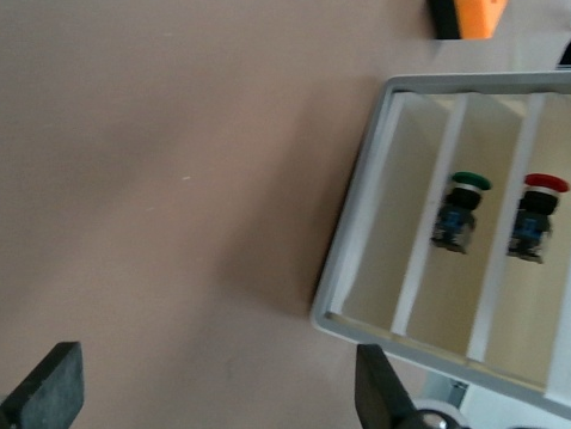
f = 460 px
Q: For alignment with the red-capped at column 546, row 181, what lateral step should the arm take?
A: 28.3 centimetres to the right
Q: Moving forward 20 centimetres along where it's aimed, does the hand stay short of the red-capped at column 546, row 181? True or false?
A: true
